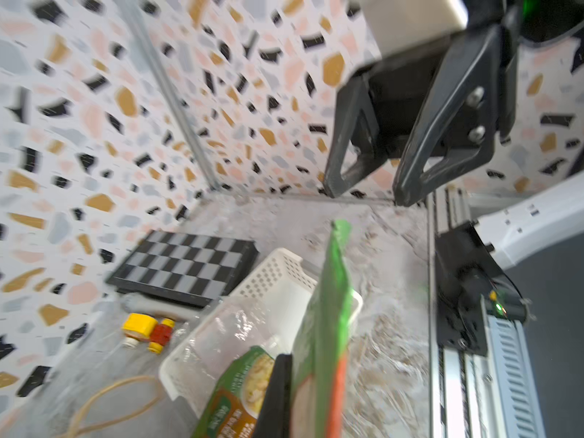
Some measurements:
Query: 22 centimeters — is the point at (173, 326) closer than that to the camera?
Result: No.
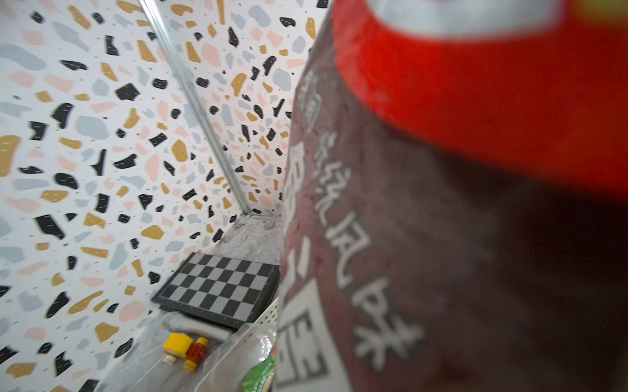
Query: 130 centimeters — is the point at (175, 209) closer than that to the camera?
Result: Yes.
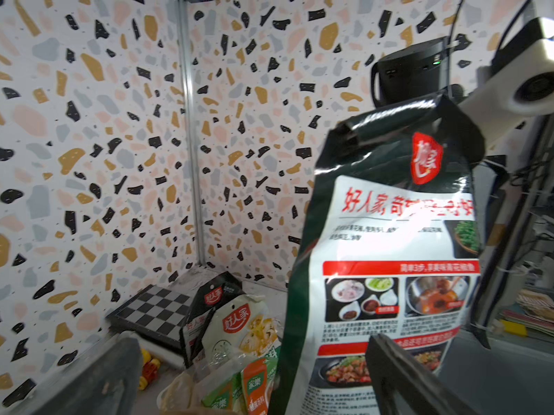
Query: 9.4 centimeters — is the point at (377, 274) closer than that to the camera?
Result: No.
